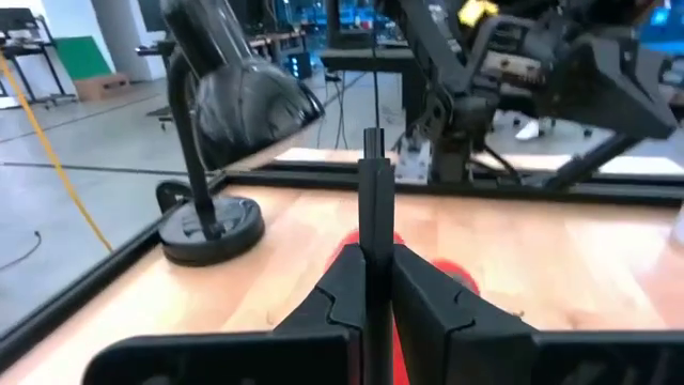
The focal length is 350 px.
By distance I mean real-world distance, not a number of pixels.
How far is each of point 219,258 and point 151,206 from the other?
7.551 feet

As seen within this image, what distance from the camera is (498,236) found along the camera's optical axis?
16.21 inches

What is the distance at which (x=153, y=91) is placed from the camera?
535.8 cm

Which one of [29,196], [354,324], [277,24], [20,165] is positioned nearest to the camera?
[354,324]

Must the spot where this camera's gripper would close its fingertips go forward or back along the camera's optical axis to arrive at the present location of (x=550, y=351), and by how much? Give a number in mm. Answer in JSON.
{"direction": "back", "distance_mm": 74}

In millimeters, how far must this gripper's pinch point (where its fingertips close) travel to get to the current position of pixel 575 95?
216

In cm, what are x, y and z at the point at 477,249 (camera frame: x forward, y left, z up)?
(39.2, -15.0, -6.1)

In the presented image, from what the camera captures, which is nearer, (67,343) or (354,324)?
(354,324)

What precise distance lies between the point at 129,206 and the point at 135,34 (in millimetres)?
4114

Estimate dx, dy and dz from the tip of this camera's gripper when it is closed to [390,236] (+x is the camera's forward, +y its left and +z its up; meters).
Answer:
(-0.008, -0.003, 0.007)

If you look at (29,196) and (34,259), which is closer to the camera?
(34,259)

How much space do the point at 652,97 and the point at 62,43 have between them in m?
6.627

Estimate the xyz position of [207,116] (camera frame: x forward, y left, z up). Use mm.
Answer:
(301, 119, 70)

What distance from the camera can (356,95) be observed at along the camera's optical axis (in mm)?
4150

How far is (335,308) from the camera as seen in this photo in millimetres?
67

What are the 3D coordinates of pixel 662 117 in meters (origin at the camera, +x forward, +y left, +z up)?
(0.196, -0.182, 0.045)

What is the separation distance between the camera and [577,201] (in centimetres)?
46.4

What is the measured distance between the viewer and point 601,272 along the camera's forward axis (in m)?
0.346

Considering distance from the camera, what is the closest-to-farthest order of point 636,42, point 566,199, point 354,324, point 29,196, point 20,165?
1. point 354,324
2. point 636,42
3. point 566,199
4. point 29,196
5. point 20,165

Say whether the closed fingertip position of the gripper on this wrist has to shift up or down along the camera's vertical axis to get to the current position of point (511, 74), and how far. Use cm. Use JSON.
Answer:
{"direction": "up", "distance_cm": 10.9}

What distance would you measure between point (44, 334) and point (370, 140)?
385mm

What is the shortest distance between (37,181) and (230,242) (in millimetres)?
3549

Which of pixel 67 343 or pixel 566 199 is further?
pixel 566 199

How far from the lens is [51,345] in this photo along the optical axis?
1.016ft

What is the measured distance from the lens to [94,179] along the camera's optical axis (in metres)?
2.870

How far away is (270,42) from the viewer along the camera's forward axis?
15.910 feet

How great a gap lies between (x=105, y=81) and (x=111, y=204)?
3.826 metres
